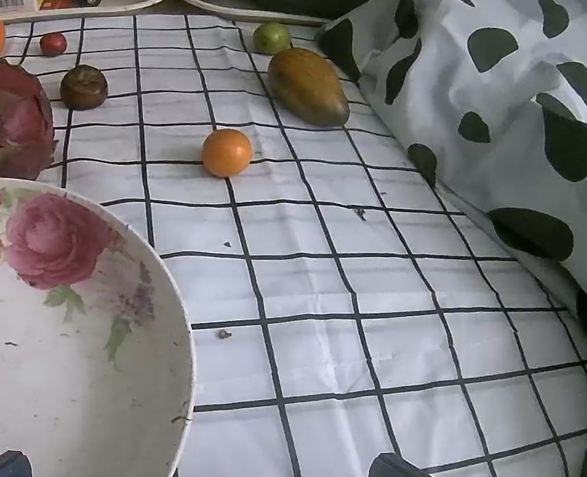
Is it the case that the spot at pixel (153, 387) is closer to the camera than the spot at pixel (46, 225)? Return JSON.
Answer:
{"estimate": true}
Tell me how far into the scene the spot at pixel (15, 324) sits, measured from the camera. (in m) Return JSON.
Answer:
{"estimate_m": 0.190}
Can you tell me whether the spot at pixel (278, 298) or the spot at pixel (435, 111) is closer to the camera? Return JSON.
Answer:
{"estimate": "spot at pixel (278, 298)"}
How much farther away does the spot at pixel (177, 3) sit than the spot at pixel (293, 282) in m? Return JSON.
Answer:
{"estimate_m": 0.221}
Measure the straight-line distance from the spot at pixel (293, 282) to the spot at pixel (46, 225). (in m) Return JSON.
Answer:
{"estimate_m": 0.119}
